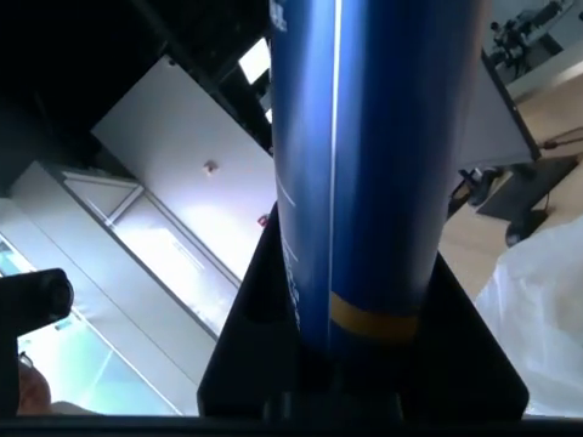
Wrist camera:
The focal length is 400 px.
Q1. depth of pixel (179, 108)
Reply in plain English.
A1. Estimated at 3.82 m.

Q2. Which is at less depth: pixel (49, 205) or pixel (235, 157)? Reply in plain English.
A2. Going with pixel (49, 205).

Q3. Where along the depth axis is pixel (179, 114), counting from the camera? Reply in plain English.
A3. The camera is 3.82 m from pixel (179, 114).

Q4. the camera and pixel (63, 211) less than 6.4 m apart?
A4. Yes

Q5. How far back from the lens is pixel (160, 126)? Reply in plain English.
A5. 3.82 m, roughly.

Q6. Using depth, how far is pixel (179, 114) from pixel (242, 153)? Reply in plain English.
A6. Straight line: 0.70 m.

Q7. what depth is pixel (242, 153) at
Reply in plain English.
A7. Approximately 3.85 m.

